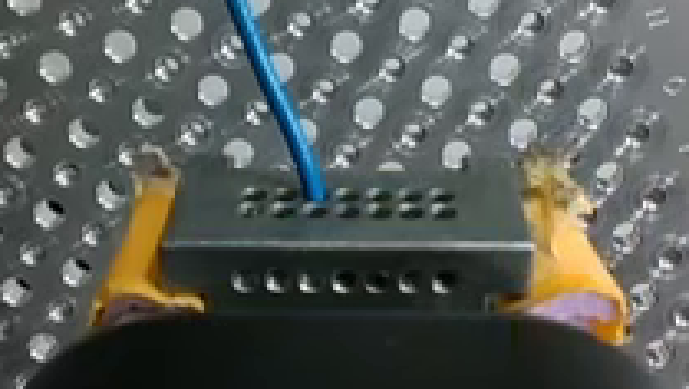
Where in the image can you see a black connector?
(341,239)

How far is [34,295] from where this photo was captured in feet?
1.021

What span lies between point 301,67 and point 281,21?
14mm

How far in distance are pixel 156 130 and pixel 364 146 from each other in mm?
61

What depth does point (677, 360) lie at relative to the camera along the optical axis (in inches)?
13.31

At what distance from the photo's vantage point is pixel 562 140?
1.016 feet

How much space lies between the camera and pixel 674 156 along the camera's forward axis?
0.312 metres

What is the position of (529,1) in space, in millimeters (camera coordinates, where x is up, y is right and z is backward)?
(56, 53, -285)

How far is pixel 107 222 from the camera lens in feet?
0.992

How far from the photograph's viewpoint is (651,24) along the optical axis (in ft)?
0.974

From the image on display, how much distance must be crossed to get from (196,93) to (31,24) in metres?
0.050

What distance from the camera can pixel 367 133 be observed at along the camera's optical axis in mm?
293

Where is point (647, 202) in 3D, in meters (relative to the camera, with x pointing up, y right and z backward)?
(-0.003, 0.097, -0.319)

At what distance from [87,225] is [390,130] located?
0.097 metres

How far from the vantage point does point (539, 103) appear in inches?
11.78
